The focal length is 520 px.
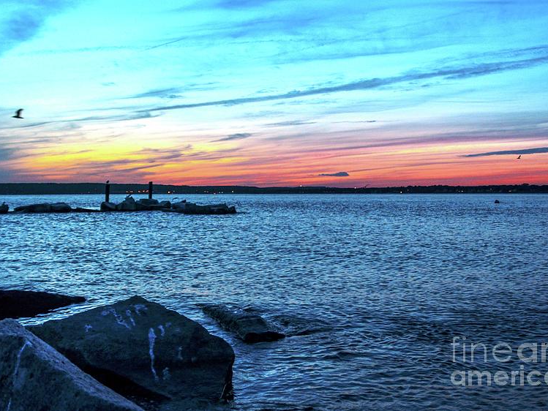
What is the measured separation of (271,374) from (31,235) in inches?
1364

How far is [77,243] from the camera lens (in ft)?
107

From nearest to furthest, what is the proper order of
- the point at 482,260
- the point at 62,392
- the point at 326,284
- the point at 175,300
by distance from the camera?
1. the point at 62,392
2. the point at 175,300
3. the point at 326,284
4. the point at 482,260

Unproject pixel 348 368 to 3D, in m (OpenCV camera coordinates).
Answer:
(1.26, 2.77, 8.94)

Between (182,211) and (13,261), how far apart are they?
52.7 m

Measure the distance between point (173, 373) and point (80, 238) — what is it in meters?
31.8

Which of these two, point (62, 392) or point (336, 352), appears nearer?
point (62, 392)

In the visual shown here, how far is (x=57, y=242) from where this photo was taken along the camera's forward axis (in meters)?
32.7

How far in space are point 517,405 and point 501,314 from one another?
5908 millimetres

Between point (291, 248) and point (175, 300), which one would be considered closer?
point (175, 300)

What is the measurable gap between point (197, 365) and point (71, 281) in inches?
471

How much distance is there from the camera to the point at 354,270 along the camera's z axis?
21028 mm

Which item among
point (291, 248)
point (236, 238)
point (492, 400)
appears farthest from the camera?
point (236, 238)

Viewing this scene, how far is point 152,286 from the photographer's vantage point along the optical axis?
17014 millimetres

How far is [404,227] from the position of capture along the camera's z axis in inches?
1965

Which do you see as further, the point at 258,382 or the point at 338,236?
the point at 338,236

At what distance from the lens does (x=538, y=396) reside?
7.86 meters

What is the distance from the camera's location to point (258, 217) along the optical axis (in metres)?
71.0

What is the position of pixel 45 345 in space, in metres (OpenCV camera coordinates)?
(-2.17, 1.33, 4.91)

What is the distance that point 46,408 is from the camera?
14.4 feet

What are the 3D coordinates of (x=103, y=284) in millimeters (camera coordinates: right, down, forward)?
(-5708, 2636, 17376)

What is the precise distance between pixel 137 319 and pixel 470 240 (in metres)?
31.4

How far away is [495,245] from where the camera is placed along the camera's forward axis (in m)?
31.6
